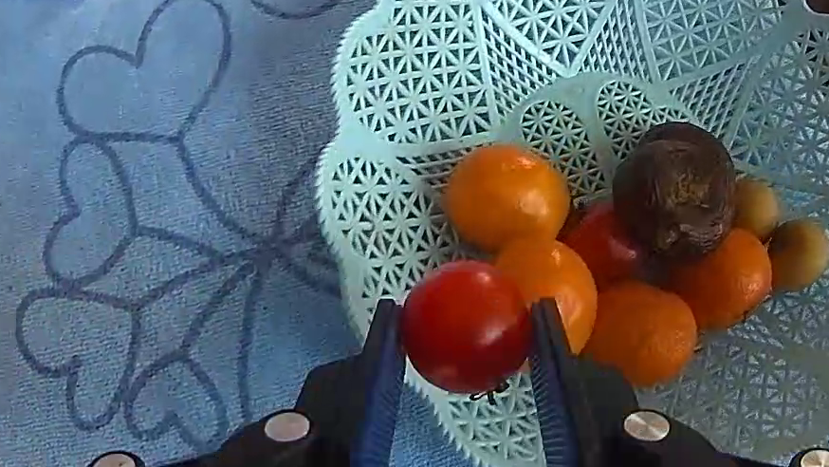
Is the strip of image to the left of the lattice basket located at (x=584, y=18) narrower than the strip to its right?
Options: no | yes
no
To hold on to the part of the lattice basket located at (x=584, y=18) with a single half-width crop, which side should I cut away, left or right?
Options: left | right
left
